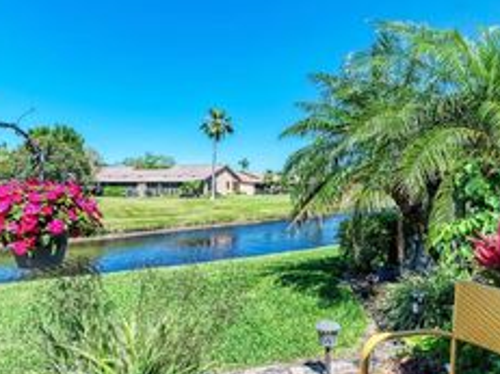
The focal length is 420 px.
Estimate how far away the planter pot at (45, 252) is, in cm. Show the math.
Edges: (15, 263), (68, 239)
Actual size ≈ 29.3 cm
Size in pixels = √((68 - 15)² + (263 - 239)²) = 58 px
Depth = focal length × actual size / size in pixels = 420 × 29.3 / 58 = 212.2 cm
